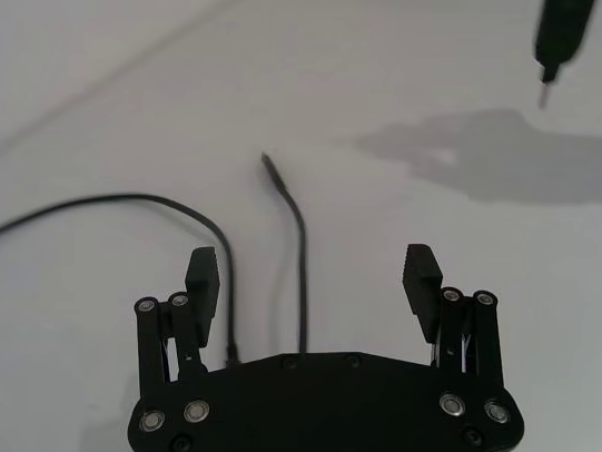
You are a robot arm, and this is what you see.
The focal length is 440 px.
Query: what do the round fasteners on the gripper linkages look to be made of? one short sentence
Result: They look like shiny metal.
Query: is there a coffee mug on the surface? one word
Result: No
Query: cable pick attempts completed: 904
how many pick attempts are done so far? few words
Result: 904 attempts
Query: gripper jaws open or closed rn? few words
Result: Open, wide apart
Query: Please identify which of the plug seen at x=274, y=172 and point x=125, y=124 is nearest the camera.
Result: the plug seen at x=274, y=172
